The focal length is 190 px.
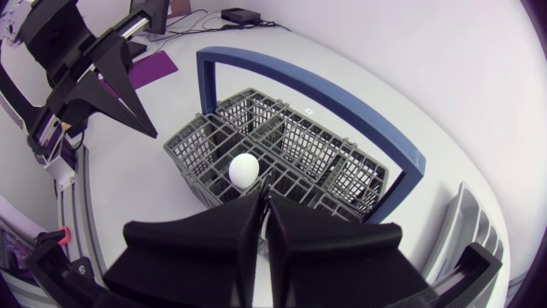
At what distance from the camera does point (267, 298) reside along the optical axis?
7.69 inches

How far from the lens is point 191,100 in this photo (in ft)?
1.441

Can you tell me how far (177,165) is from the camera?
7.58 inches

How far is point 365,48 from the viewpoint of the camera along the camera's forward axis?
0.573 m

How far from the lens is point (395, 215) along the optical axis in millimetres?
271

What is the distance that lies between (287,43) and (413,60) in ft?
1.579

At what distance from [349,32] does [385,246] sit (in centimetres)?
76.0

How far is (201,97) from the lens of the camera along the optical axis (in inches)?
8.27

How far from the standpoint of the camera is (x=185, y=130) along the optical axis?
21.9cm

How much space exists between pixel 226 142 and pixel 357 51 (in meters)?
0.650

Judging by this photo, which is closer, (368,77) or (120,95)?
(120,95)

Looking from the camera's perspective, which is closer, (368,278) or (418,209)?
(368,278)

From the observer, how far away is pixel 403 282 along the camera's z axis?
26 millimetres

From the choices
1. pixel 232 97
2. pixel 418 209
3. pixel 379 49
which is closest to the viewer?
pixel 232 97

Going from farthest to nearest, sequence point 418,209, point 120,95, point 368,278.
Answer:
point 418,209
point 120,95
point 368,278

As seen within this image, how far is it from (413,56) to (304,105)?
0.423 metres

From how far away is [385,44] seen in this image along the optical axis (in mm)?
501

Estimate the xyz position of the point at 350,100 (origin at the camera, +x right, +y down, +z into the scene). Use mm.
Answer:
(44, -22, 91)

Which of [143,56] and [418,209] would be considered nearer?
[418,209]

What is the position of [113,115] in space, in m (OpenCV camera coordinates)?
(-0.108, -0.021, 0.105)

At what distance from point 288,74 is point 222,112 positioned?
15.5cm

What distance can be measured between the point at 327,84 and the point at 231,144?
142 millimetres

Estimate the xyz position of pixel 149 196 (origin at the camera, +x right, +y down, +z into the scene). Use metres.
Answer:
(-0.195, 0.088, 0.278)
